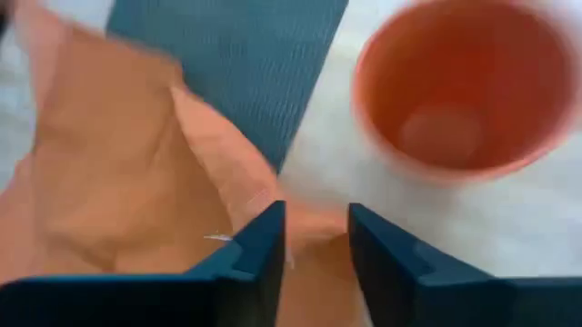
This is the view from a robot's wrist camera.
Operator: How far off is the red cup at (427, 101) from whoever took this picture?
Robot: 0.195 m
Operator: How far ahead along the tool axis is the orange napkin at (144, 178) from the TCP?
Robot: 0.158 m
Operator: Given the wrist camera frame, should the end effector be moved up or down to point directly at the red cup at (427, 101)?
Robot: up
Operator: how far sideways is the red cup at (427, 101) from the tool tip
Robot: right 0.079 m
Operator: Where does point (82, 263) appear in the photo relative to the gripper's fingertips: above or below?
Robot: below
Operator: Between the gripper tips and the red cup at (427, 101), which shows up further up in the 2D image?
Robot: the red cup at (427, 101)
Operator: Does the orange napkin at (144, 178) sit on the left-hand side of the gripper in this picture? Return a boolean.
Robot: true
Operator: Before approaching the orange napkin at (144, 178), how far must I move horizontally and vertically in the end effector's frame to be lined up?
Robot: left 0.149 m / down 0.053 m
